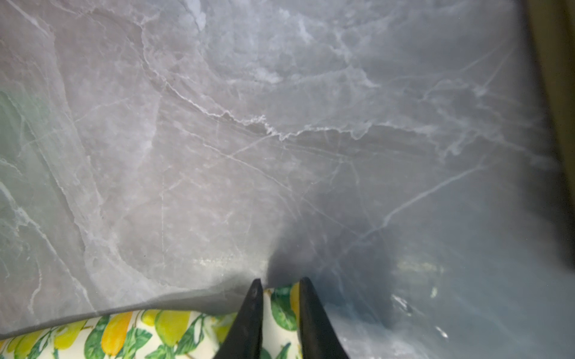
estimated depth of point (375, 134):
89 mm.
proximity winner point (152, 123) vs point (336, 258):
Point (336, 258).
viewer distance to point (179, 269):
117 mm.
Euclidean point (414, 248)–point (336, 258):
33 mm.
closer one (point (136, 199), point (493, 96)):
Point (493, 96).
point (414, 248) z-depth:
85 mm.
distance between point (136, 199) and point (179, 269):
48 mm.
